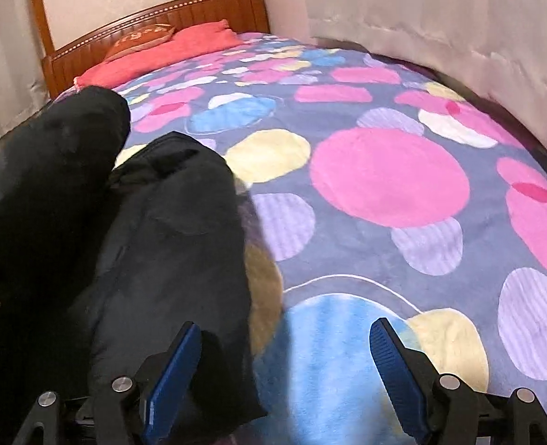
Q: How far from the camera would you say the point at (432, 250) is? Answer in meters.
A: 0.190 metres
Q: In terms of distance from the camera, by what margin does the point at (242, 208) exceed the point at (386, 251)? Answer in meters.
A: 0.060 metres
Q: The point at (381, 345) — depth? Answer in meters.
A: 0.096 metres
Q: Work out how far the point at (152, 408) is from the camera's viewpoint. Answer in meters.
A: 0.059 metres
